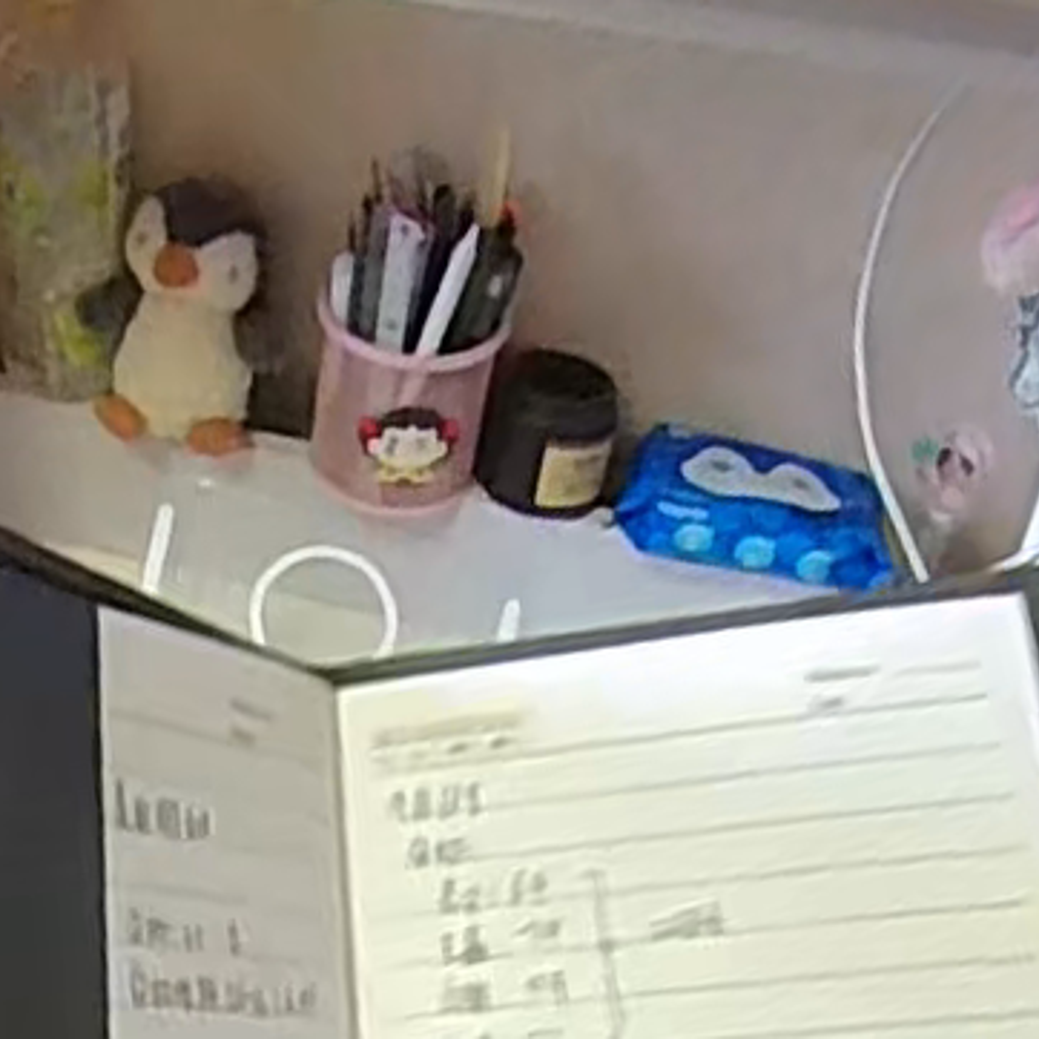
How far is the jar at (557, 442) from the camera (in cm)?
86.0
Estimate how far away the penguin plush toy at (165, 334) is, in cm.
85.2
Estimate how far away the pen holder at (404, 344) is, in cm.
83.4
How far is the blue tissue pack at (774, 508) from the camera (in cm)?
85.0
